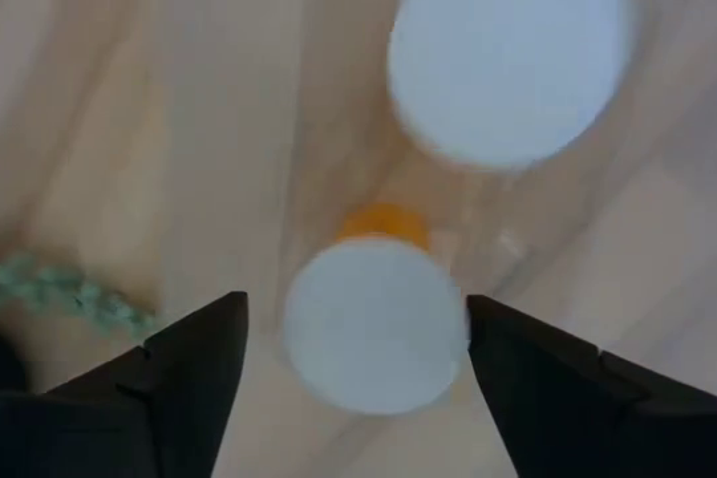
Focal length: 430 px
**Question:** Report fingertip-to-white-capped orange bottle at (373,323) range.
A: 11.7 cm B: 19.9 cm C: 6.9 cm D: 4.0 cm
**Answer:** D: 4.0 cm

